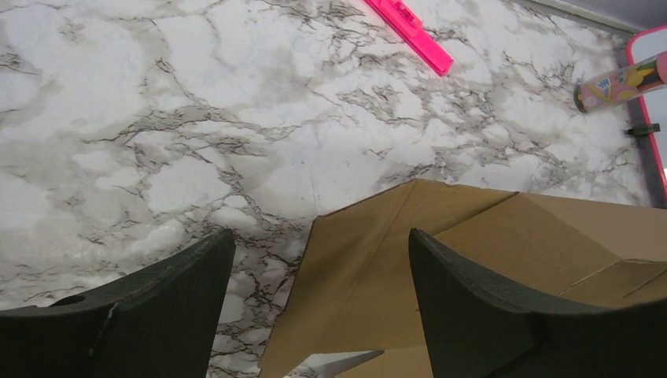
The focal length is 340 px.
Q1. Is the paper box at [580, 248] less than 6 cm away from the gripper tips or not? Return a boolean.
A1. False

